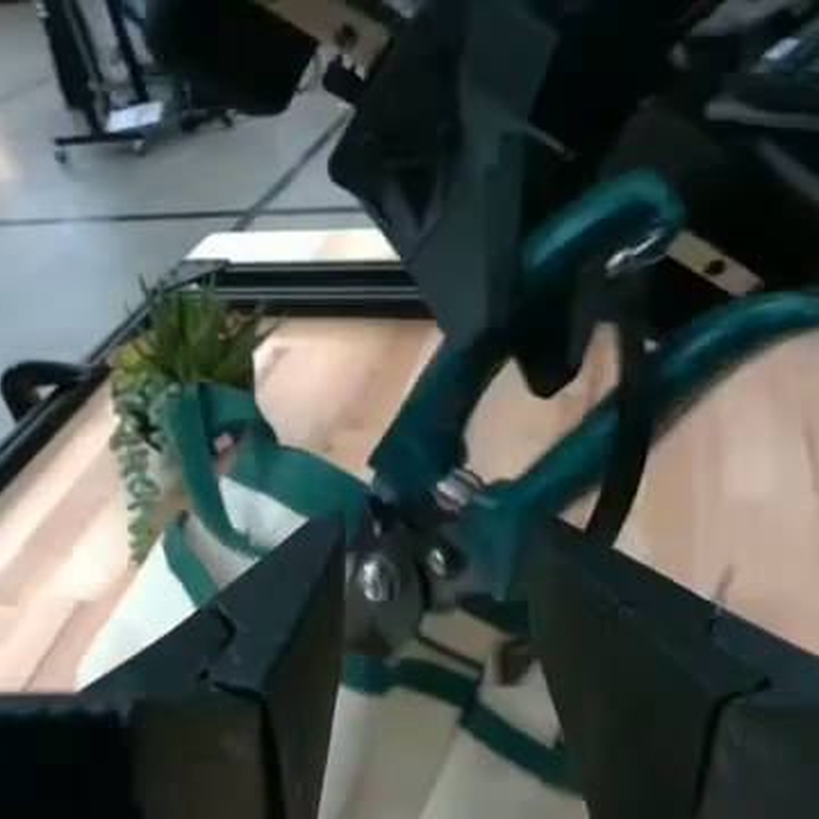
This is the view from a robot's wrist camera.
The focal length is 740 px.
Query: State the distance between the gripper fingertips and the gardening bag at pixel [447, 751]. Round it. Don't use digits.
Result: twenty-six centimetres
